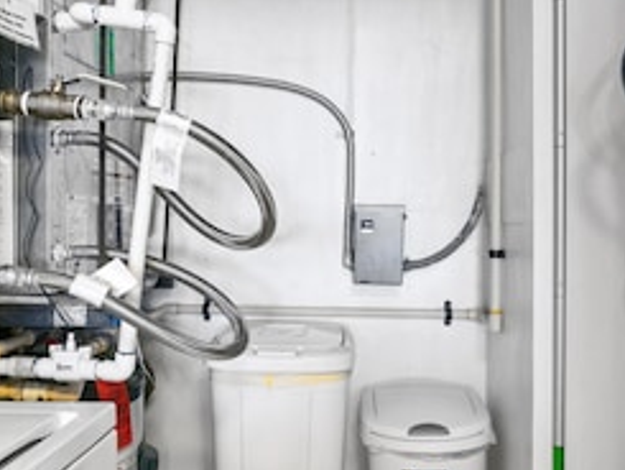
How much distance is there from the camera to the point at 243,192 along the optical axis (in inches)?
82.4

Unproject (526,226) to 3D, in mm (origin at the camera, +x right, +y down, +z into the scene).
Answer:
(481, -22, 1586)

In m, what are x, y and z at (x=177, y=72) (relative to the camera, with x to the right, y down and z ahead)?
(-0.39, -0.47, 2.05)

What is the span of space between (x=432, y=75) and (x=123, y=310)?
1228 mm

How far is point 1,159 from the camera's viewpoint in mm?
1327

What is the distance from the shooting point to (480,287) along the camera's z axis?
2049 mm

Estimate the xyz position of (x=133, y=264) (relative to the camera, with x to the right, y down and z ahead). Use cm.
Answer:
(-33, 5, 131)

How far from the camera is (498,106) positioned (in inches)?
75.1

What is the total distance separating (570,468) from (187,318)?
1076 mm

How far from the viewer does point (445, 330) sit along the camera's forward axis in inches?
80.7

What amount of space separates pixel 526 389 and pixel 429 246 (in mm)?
595

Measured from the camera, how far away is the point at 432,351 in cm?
205

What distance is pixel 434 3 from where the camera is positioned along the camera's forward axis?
203 cm

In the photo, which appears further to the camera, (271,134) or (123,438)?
(271,134)

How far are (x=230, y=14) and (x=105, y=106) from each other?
94 cm

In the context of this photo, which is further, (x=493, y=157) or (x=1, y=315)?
(x=493, y=157)

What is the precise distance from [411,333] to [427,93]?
69 cm

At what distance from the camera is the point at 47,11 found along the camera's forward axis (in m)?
1.39

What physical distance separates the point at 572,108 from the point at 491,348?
2.63 feet

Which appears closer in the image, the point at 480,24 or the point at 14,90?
the point at 14,90

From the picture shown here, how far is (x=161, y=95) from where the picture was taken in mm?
1316
